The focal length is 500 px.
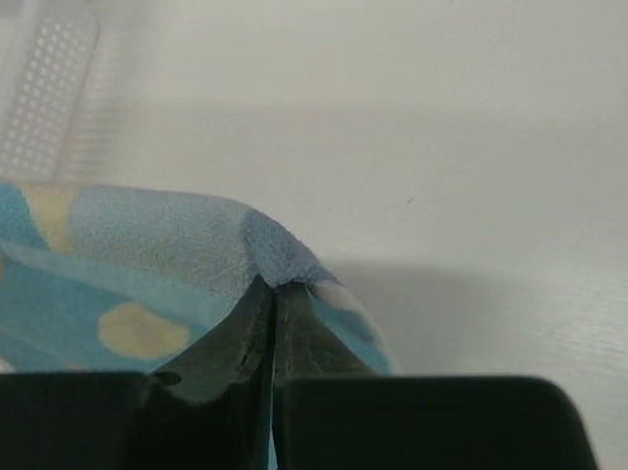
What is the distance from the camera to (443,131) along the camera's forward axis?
1.210ft

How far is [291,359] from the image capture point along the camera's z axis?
0.273 feet

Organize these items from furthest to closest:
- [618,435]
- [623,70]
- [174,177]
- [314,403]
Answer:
[174,177]
[623,70]
[618,435]
[314,403]

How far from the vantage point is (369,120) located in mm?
388

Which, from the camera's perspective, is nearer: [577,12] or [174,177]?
[577,12]

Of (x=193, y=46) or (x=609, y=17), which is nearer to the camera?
(x=609, y=17)

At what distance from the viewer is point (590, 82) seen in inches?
13.47

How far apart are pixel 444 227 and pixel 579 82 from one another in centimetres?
13.5

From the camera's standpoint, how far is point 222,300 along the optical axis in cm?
15.4

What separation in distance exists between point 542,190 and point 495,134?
5.1 centimetres

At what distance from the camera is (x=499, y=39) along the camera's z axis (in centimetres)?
36.7

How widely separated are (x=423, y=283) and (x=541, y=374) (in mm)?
92

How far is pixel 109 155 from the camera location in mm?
466

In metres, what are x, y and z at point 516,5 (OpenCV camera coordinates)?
(0.150, -0.170, 0.367)

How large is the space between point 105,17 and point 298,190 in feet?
0.965

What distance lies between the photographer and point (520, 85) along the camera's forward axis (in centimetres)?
35.7

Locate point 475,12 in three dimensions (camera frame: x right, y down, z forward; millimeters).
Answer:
(122, -169, 377)

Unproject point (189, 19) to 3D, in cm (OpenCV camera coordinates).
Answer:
(-11.8, -20.4, 46.3)

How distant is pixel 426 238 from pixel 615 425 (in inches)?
6.23

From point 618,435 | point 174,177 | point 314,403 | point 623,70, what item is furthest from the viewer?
point 174,177

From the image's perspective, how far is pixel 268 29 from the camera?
433 mm

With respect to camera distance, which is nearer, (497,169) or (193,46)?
(497,169)

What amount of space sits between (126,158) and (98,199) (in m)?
0.325
